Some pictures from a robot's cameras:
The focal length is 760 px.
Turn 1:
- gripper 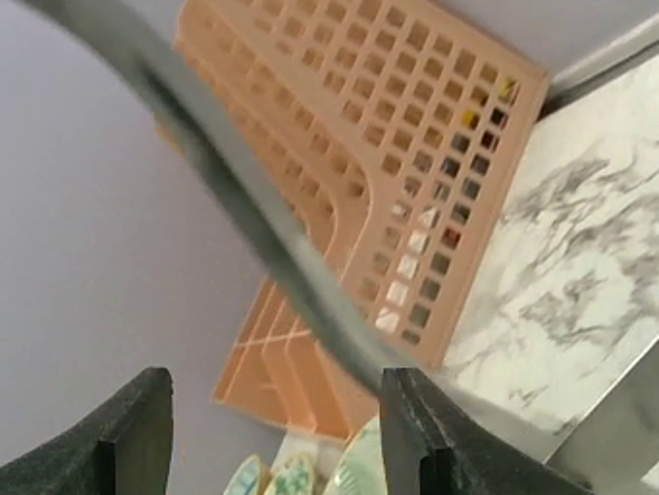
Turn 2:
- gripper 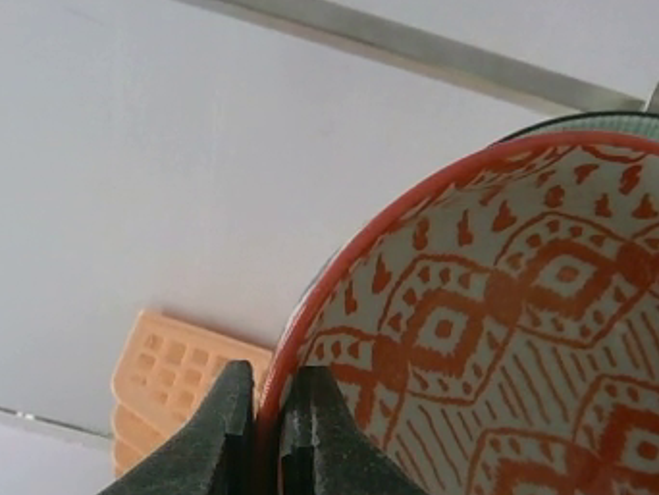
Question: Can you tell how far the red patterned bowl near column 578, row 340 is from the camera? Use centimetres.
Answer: The red patterned bowl near column 578, row 340 sits 17.3 cm from the camera.

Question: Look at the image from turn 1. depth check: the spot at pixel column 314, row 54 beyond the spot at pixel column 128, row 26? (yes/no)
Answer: Yes

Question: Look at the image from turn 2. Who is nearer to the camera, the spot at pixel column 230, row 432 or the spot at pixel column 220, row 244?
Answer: Measured from the camera, the closer of the spot at pixel column 230, row 432 and the spot at pixel column 220, row 244 is the spot at pixel column 230, row 432.

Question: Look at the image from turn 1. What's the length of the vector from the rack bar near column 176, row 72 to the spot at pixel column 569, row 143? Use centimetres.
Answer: The 3D distance between the rack bar near column 176, row 72 and the spot at pixel column 569, row 143 comes to 37.5 cm.

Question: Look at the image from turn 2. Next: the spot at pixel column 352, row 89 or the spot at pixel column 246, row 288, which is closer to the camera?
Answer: Out of the spot at pixel column 352, row 89 and the spot at pixel column 246, row 288, closest to the camera is the spot at pixel column 352, row 89.

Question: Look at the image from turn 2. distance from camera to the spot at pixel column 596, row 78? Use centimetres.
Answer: The range from the camera to the spot at pixel column 596, row 78 is 38.5 cm.

